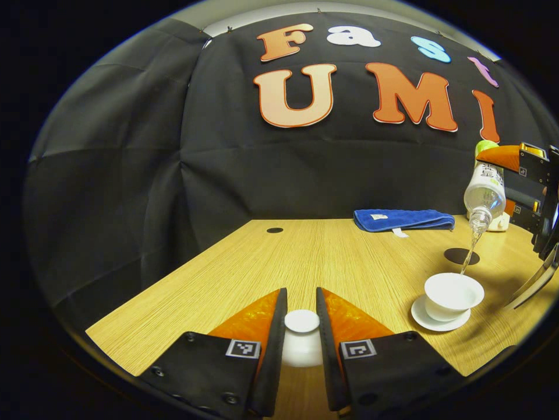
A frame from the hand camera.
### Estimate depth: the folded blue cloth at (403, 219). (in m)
Roughly 0.53m.

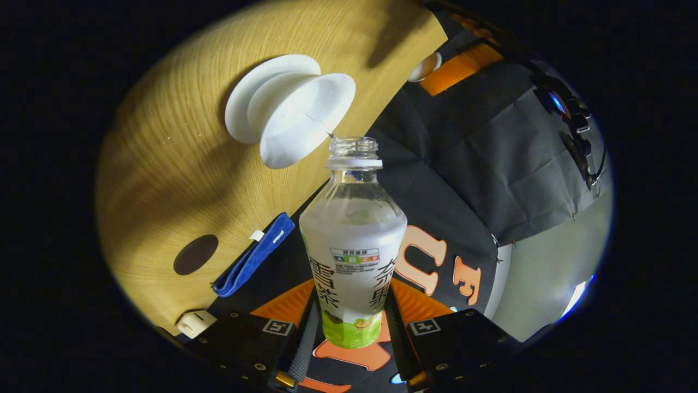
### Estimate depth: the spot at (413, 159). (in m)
Roughly 0.83m.

